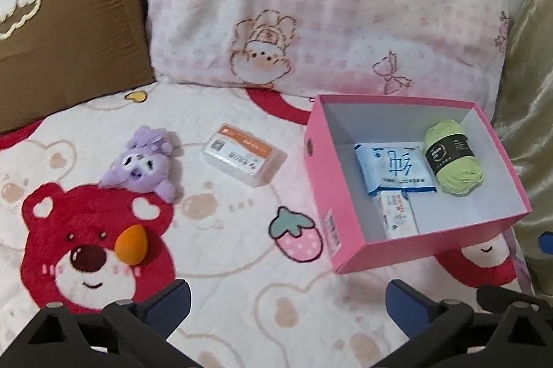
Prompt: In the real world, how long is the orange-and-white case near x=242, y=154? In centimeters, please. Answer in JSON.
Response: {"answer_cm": 10.4}

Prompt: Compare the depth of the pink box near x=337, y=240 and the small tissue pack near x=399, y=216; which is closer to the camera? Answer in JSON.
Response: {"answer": "pink box"}

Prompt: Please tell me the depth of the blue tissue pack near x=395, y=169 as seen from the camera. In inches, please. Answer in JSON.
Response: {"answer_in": 18.0}

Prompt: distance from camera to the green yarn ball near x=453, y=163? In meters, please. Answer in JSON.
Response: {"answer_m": 0.431}

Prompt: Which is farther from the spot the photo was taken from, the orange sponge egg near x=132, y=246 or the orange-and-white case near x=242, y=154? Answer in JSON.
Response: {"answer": "orange-and-white case"}

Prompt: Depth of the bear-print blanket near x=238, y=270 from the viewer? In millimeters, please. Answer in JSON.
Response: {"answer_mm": 383}

